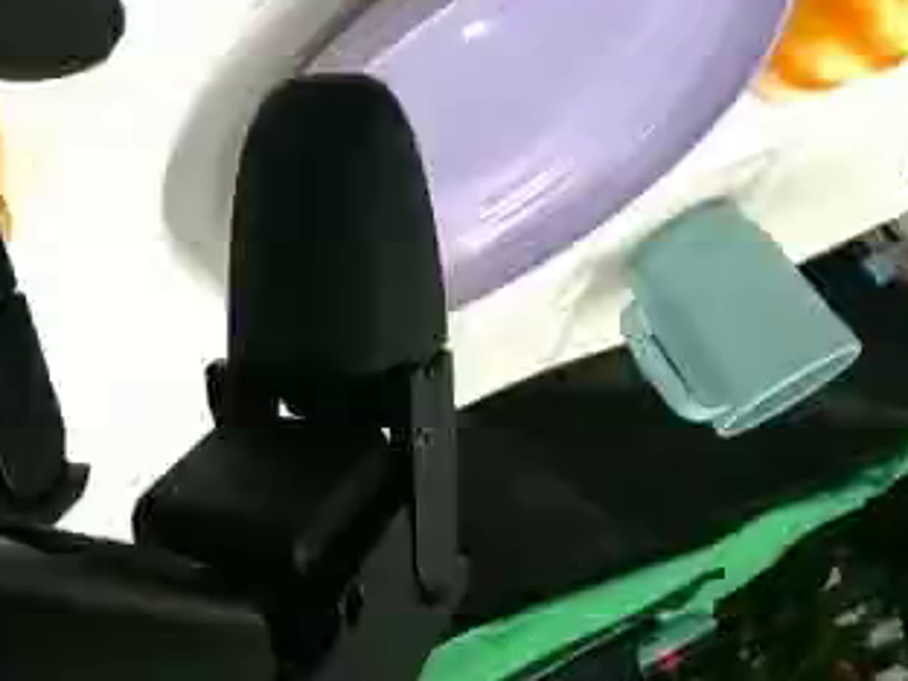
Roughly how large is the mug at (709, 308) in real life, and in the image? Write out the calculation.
Actual size ≈ 11.2 cm
Edge pixels: (650, 237), (791, 407)
Size in pixels = √((791 − 650)² + (407 − 237)²) = 221 px
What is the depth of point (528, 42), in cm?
33.7
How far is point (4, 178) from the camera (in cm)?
27.7
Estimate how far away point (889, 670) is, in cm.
317.9
